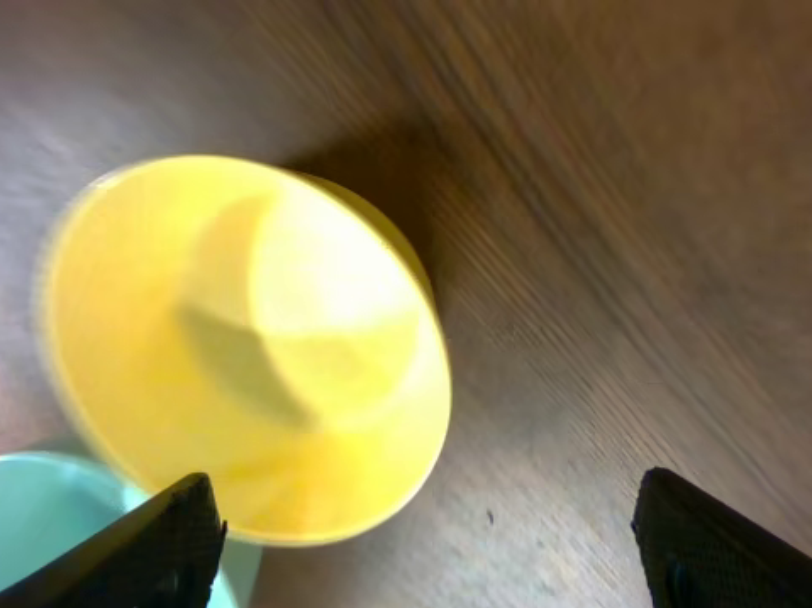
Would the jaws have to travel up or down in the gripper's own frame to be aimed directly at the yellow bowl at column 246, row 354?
down
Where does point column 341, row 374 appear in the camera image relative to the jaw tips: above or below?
Above
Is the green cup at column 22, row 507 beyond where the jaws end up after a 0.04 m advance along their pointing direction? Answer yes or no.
Yes
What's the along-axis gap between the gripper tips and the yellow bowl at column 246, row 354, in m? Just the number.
0.106
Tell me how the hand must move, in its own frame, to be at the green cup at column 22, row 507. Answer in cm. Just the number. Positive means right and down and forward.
-17.2, 10.4, 9.7
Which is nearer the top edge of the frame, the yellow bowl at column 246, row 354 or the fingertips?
The yellow bowl at column 246, row 354
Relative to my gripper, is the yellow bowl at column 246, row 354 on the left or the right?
left
